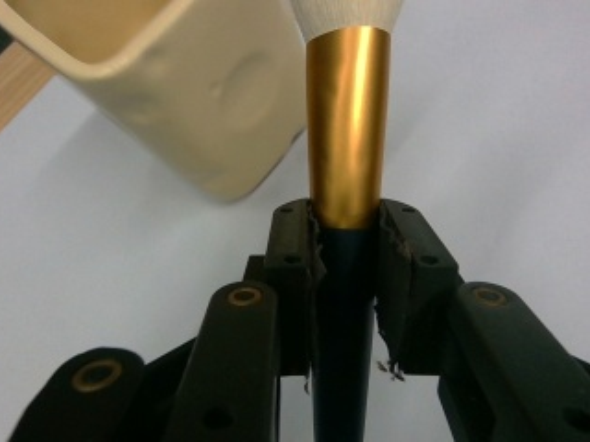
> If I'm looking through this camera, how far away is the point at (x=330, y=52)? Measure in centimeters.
Seen from the camera, the point at (x=330, y=52) lies at a depth of 8.1 centimeters.
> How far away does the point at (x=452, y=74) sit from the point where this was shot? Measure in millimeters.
Along the camera's viewing axis, the point at (x=452, y=74) is 213 millimeters out.
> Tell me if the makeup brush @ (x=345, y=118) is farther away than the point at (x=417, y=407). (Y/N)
N
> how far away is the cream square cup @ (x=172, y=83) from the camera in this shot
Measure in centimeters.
The distance between the lens and the cream square cup @ (x=172, y=83) is 13.1 centimeters.
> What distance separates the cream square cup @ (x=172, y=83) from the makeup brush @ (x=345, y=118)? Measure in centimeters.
The real-world distance between the cream square cup @ (x=172, y=83) and the makeup brush @ (x=345, y=118) is approximately 7.3 centimeters.
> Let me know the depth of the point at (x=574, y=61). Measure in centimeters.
Along the camera's viewing axis, the point at (x=574, y=61) is 19.9 centimeters out.
